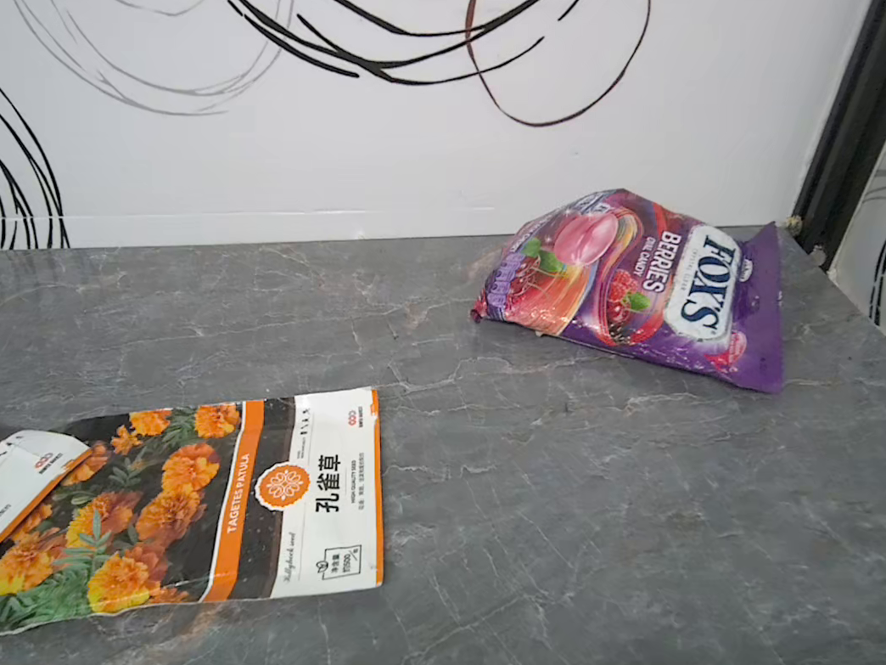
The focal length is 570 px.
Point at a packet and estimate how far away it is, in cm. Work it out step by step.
Location: (625, 278)
Edges: (508, 244), (780, 312)
Apparent span = sqrt((780 - 508)^2 + (312 - 244)^2) = 280 px
Actual span ≈ 15.7 cm
Distance = focal length * actual span / apparent span = 570 * 15.7 / 280 = 32.0 cm
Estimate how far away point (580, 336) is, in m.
0.322
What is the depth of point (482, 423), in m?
0.290
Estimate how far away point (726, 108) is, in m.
0.417
